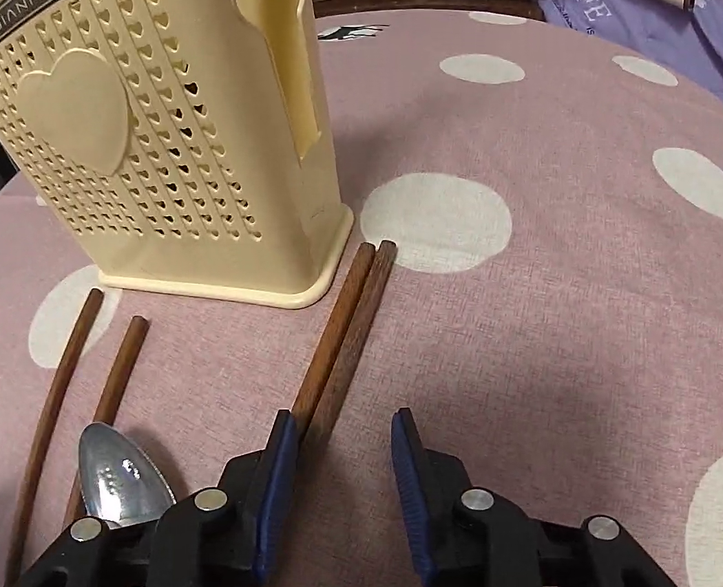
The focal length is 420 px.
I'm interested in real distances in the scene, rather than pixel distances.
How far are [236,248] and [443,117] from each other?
0.172m

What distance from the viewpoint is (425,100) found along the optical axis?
0.272 meters

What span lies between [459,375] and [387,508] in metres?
0.051

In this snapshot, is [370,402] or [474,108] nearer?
[370,402]

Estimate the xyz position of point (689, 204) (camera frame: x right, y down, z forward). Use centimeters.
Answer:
(18.2, -5.2, 17.9)

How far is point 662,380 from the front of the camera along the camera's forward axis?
0.124 meters

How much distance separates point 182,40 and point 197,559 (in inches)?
4.40

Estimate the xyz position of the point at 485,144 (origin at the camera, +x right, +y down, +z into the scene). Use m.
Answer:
(0.072, -0.087, 0.227)

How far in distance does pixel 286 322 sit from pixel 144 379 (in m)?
0.065

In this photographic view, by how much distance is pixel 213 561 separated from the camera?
6.2 cm

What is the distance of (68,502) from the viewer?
121mm

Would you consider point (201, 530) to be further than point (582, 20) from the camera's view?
No

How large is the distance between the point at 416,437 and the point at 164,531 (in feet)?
0.216

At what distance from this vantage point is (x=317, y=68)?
138 millimetres

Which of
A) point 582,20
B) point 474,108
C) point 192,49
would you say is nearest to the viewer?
point 192,49

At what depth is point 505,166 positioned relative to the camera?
8.31 inches

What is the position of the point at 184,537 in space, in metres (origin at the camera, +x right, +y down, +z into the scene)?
(-0.032, 0.044, 0.062)

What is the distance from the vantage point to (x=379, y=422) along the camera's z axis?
13.3cm

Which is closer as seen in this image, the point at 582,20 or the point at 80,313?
the point at 80,313

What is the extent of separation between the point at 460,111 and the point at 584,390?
0.652 feet

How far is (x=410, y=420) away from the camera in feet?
0.372

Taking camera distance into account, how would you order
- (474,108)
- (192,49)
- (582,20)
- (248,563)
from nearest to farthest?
(248,563) → (192,49) → (474,108) → (582,20)

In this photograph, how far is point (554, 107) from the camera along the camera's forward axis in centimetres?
25.3
